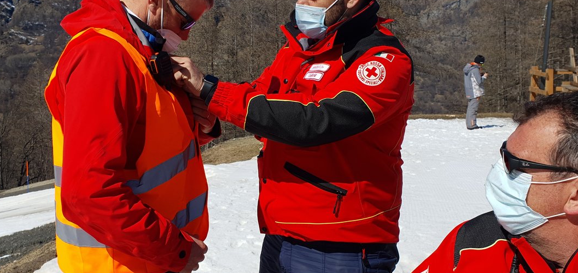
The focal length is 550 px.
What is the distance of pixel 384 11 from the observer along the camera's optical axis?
24.6 m

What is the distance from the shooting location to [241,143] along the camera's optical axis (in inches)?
661

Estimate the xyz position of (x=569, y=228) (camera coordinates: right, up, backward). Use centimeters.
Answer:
(94, -31, -197)

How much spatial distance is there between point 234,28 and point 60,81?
42.0 m

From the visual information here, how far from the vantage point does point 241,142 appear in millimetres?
17072

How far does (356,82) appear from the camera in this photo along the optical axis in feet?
7.44

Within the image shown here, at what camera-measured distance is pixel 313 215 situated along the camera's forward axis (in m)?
2.42

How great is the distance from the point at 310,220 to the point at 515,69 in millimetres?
40175

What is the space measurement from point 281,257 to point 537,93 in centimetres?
1817

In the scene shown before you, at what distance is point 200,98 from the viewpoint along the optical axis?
2356 mm

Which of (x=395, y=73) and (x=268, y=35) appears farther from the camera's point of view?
(x=268, y=35)

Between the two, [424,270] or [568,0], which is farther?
[568,0]

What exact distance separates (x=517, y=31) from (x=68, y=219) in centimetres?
4352

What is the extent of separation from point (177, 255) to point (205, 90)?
686mm

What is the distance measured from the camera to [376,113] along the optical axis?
7.49ft

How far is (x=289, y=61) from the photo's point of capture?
274cm

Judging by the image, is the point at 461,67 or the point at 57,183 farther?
the point at 461,67

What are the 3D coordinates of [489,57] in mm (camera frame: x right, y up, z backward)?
(14020, 5605, -39927)

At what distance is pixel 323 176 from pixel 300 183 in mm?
112

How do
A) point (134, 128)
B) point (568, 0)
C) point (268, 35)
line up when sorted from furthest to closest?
point (268, 35), point (568, 0), point (134, 128)

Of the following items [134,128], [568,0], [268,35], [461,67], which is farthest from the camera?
[461,67]

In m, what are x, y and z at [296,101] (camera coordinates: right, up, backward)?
(0.03, 0.15, -2.26)

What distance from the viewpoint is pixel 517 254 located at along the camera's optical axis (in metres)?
2.09
